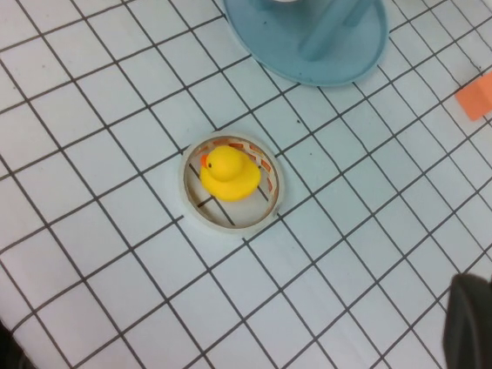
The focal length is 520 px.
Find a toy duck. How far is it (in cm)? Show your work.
Location: (229, 177)
Edges: (209, 192), (246, 155)
Size in the image = sqrt((246 - 209)^2 + (192 - 155)^2) = 52 px
Actual size ≈ 4.5 cm
Distance from the camera = focal length * actual size / size in the image = 520 * 4.5 / 52 = 45.0 cm
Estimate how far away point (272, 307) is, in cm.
43.6
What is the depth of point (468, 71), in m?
0.615
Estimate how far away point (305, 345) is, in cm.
43.5
